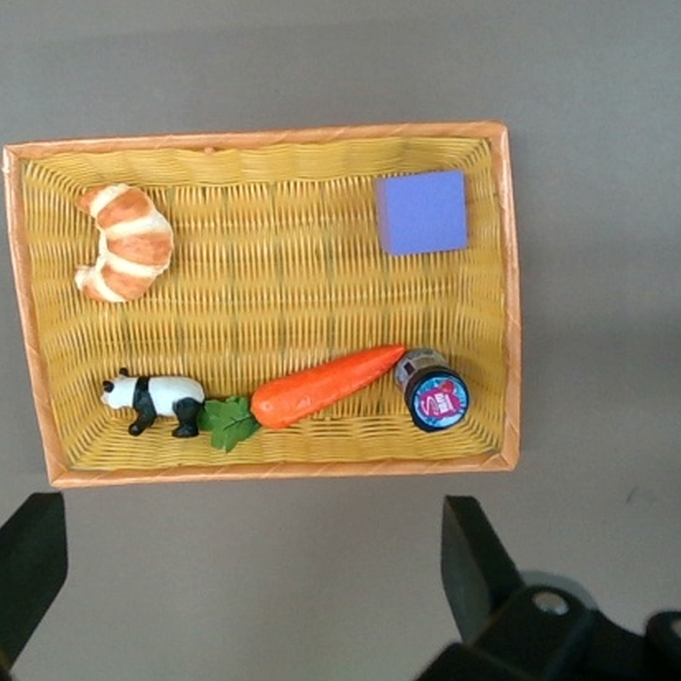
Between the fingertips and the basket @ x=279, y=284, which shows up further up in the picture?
The basket @ x=279, y=284.
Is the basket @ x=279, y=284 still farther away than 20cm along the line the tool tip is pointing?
Yep.
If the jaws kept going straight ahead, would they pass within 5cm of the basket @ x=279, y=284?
Yep.
